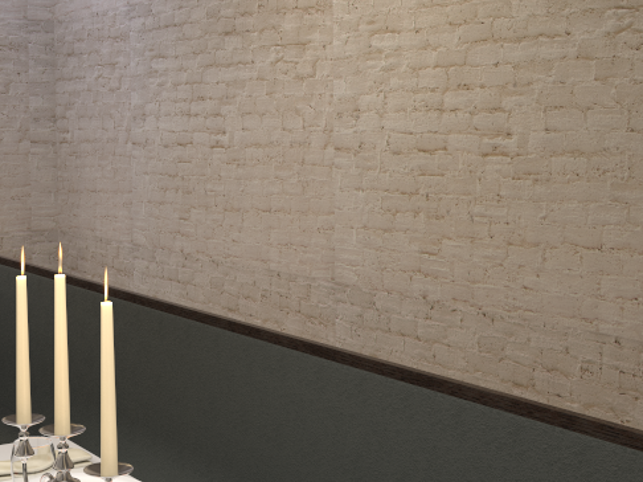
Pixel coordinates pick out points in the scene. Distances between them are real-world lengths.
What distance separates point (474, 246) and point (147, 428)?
245 cm

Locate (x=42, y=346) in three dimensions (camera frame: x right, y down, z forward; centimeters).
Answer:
(-105, 40, 439)

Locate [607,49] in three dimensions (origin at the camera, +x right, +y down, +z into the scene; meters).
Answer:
(1.18, -0.80, 4.97)

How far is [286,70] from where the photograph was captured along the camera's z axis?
6901 millimetres

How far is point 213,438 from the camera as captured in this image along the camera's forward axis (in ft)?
11.0

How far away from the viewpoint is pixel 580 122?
16.8ft

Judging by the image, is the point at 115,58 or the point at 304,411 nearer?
the point at 304,411

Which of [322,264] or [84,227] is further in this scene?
[84,227]

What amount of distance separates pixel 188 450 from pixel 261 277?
12.6 ft

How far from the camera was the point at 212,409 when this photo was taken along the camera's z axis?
336 centimetres

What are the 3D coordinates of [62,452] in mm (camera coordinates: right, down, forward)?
(-391, 320, 1768)

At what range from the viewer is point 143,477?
3697 millimetres

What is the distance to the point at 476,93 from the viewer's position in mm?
5617

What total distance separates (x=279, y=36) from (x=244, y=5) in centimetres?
45

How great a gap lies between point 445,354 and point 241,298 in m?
1.92

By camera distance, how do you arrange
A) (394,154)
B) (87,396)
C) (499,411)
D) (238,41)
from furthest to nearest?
(238,41) > (394,154) > (87,396) > (499,411)

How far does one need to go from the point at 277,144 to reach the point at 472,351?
1942mm

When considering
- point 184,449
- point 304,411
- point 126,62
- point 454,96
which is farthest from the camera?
point 126,62

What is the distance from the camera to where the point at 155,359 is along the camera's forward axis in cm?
365

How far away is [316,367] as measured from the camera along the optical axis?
295cm

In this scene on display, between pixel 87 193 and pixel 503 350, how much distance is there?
469cm

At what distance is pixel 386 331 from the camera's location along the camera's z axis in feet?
20.7

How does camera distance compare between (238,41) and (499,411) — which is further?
(238,41)
